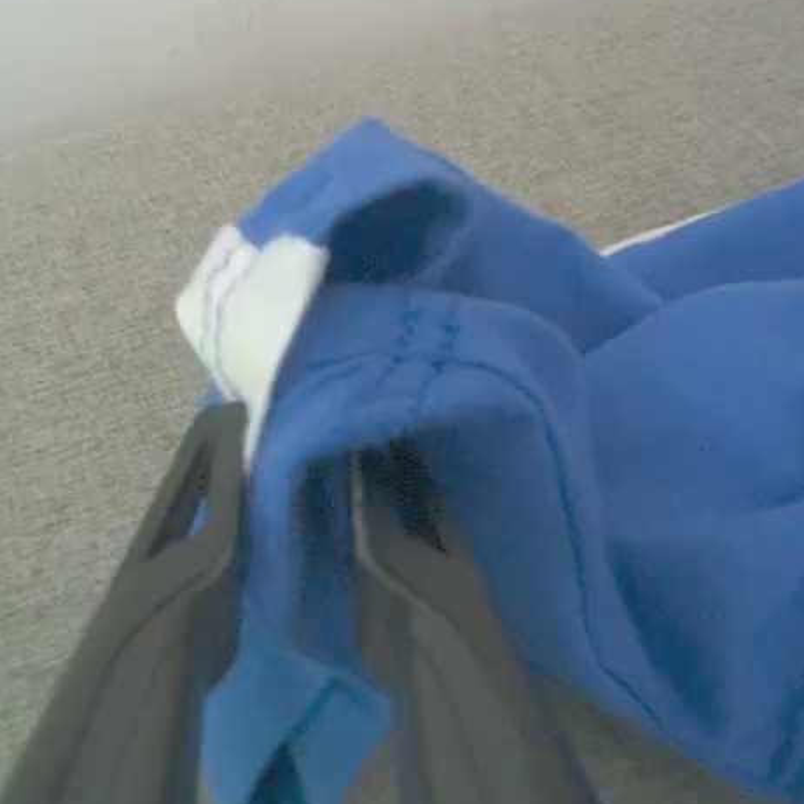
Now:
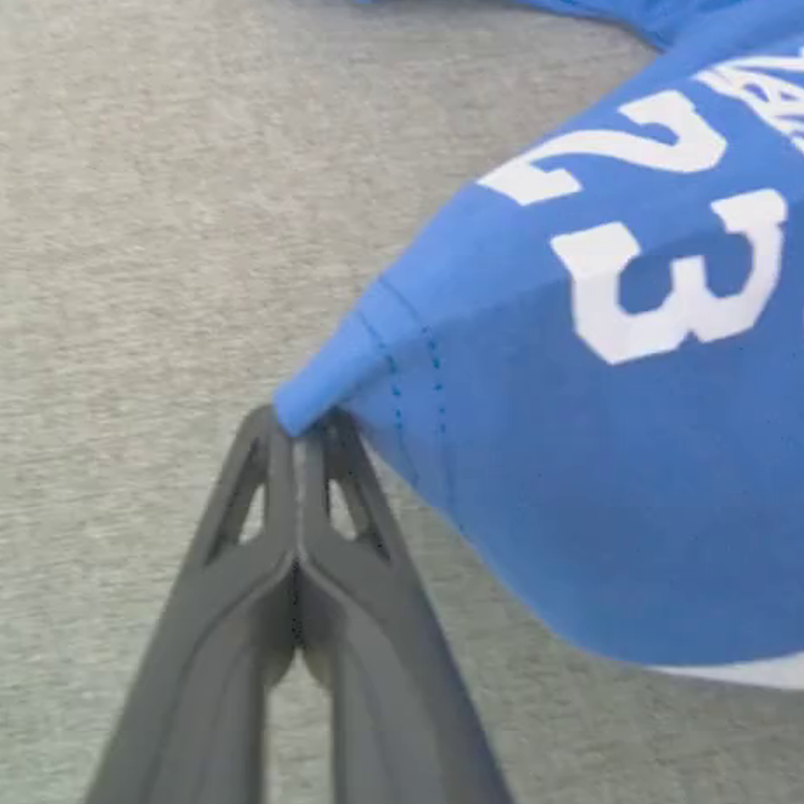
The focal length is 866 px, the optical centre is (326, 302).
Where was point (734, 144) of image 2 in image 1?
moved
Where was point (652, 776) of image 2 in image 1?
out of view
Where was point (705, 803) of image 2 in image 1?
out of view
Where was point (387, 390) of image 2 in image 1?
moved
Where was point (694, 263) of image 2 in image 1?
out of view
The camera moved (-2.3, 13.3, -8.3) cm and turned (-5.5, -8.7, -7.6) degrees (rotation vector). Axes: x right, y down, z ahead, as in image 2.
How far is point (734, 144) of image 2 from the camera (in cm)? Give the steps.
In image 1: it moved, so can't triangulate
Depth ≈ 11.2 cm
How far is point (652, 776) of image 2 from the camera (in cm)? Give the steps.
In image 1: out of view, so can't triangulate
Depth ≈ 13.6 cm
